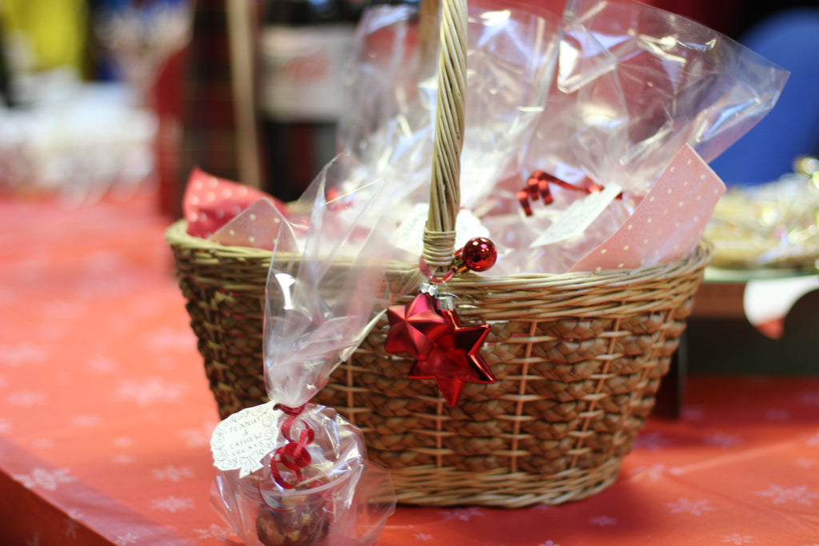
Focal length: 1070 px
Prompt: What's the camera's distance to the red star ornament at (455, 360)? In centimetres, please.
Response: It's roughly 71.8 cm from the lens.

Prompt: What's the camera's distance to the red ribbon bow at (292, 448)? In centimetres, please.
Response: It's roughly 69.5 cm from the lens.

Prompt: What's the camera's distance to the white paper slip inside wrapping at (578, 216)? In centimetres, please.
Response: It's roughly 79.4 cm from the lens.

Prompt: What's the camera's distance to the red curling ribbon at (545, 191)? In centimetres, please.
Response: It's roughly 83.3 cm from the lens.

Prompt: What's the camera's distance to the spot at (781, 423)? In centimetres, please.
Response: It's roughly 96.5 cm from the lens.

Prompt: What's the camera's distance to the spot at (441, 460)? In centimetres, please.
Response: It's roughly 78.3 cm from the lens.

